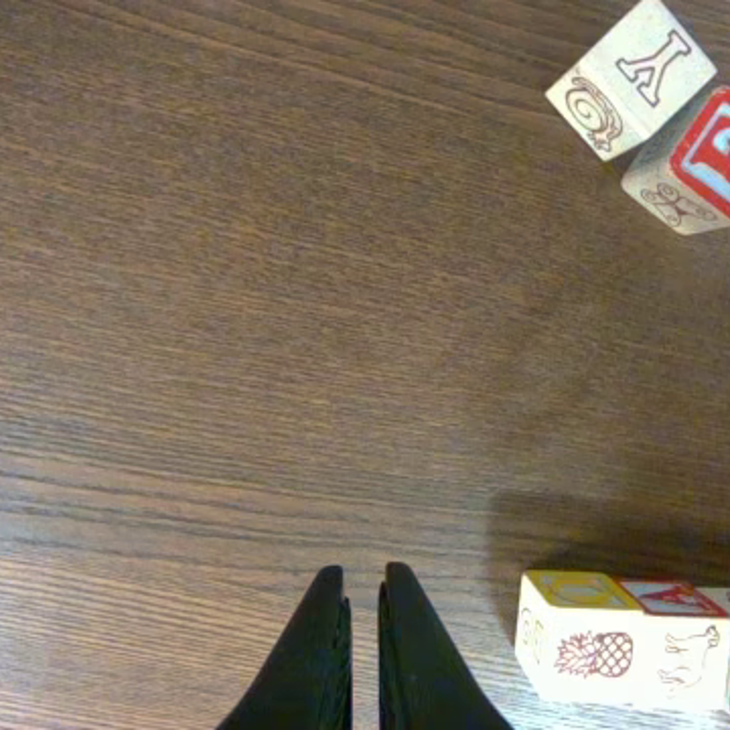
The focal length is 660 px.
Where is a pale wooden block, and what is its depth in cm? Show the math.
Location: (637, 78)
Edges: (597, 45), (667, 118)
Apparent span = sqrt((667 - 597)^2 + (118 - 45)^2) = 101 px
True span: about 2.9 cm
Depth = focal length * true span / apparent span = 660 * 2.9 / 101 = 19.0 cm
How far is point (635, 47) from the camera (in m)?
0.188
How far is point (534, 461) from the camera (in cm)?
22.7
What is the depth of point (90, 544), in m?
0.217
